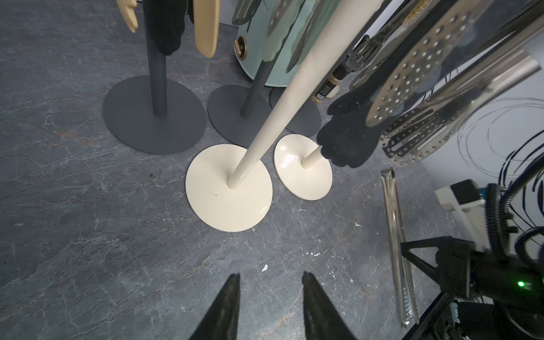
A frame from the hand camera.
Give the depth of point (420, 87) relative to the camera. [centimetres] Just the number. 11.0
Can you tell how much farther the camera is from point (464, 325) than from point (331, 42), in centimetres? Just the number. 25.4
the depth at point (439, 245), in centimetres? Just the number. 27.9
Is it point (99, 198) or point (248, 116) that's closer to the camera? point (99, 198)
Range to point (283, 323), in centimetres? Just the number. 26.0
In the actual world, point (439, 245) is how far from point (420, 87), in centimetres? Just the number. 27.5
